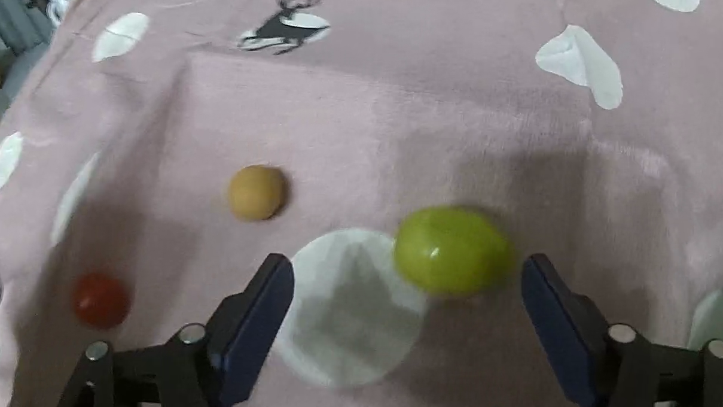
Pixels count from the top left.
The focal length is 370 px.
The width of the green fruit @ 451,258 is 47 millimeters.
